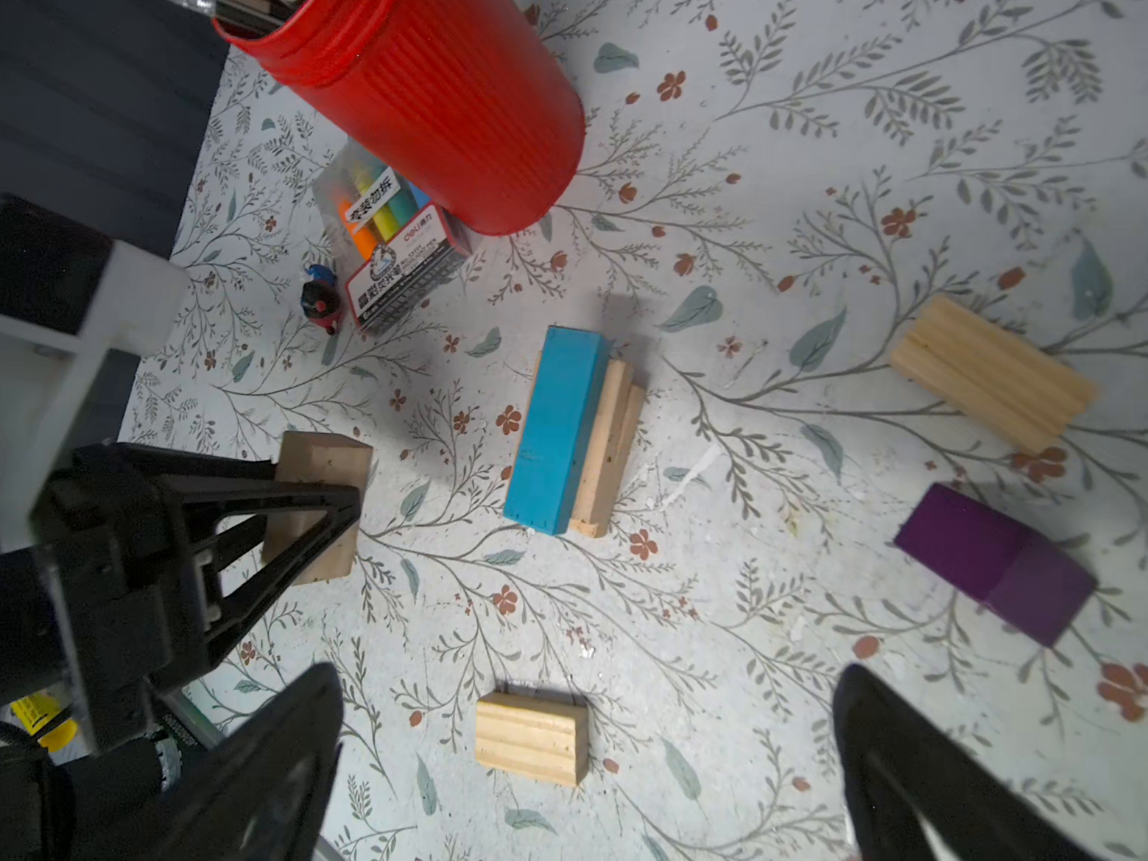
Question: Copying the photo's arrangement of the purple block at (999, 561) and the teal-blue block at (577, 350) onto a shelf, which side would the teal-blue block at (577, 350) occupy, right or left?
Answer: left

Question: A cursor meant for the purple block at (999, 561) was placed on the teal-blue block at (577, 350) by mistake. Which direction, as seen in this photo, corrects it: right or left?
Answer: right

